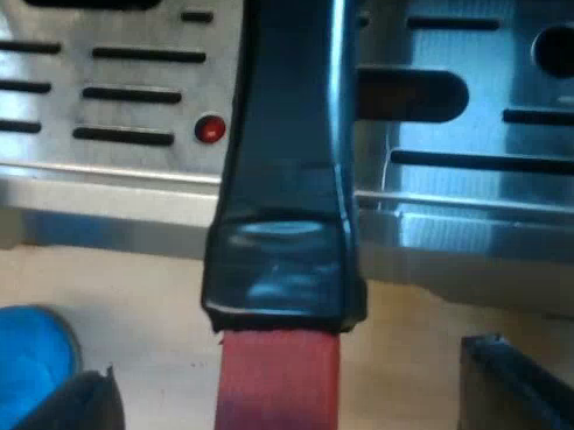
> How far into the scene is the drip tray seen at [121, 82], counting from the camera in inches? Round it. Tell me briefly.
Roughly 10 inches.
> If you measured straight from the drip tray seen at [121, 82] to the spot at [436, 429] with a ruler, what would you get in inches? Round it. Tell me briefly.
Best guess: 7 inches.
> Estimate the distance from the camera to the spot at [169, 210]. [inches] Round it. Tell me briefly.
I'd estimate 9 inches.
